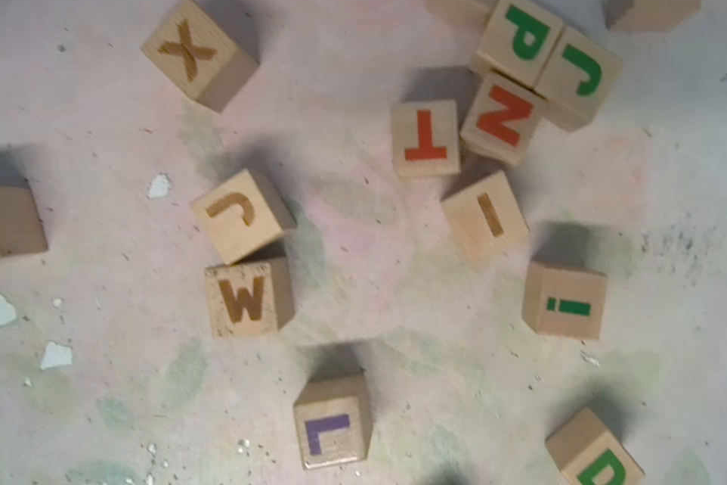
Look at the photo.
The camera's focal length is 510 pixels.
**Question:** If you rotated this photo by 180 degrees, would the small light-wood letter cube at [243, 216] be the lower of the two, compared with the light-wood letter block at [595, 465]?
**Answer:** Yes

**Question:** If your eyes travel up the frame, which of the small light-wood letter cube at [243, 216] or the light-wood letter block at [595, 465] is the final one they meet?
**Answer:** The small light-wood letter cube

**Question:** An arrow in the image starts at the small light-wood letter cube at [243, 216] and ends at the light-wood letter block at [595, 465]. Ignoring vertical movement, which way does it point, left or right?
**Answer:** Right

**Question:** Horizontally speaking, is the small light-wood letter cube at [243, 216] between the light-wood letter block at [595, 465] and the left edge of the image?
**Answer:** Yes

